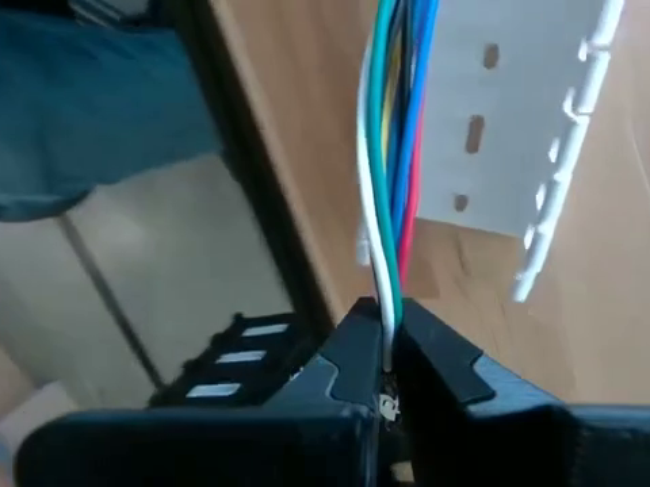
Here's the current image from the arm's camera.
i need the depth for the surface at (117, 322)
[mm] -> Around 1627 mm
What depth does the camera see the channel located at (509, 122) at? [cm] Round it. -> Around 14 cm
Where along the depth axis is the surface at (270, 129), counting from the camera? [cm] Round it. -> Around 18 cm
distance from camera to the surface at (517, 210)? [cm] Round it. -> Around 15 cm
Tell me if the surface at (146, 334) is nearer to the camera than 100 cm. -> No
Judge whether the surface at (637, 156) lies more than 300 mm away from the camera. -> No
